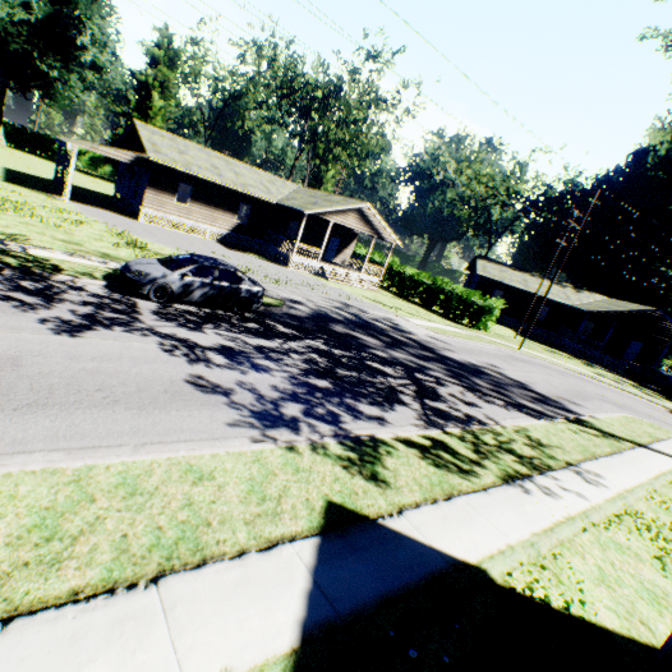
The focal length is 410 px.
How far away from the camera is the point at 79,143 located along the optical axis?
26.1 meters

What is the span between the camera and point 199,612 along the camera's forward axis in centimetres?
409

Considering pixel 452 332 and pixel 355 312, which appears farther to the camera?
pixel 452 332

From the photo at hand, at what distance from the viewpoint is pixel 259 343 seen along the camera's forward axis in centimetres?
1276

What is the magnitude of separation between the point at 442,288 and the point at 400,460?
30605 mm

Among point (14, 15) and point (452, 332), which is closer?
point (452, 332)

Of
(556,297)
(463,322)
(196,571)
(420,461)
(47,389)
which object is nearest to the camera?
(196,571)

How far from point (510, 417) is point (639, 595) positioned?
7.57 m

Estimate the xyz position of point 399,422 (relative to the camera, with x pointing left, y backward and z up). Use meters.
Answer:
(-1.60, -10.78, -2.23)

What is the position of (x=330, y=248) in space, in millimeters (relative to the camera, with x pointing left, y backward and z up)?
(684, -39435, 8505)

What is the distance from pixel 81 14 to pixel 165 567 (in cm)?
5740

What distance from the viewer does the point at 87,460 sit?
539 centimetres

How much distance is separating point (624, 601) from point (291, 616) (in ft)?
19.5

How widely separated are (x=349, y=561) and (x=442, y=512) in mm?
2534

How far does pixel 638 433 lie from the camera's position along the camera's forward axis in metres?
18.6

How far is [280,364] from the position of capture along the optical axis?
1160cm

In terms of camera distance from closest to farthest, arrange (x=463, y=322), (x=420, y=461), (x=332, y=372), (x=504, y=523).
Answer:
1. (x=504, y=523)
2. (x=420, y=461)
3. (x=332, y=372)
4. (x=463, y=322)

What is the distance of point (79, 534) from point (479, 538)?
598 cm

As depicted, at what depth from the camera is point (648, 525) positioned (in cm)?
1010

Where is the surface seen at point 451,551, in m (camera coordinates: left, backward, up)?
(-1.75, -6.47, -3.30)

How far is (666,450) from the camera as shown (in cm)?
1754

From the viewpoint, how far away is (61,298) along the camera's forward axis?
10543 millimetres

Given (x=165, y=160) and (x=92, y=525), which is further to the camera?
(x=165, y=160)
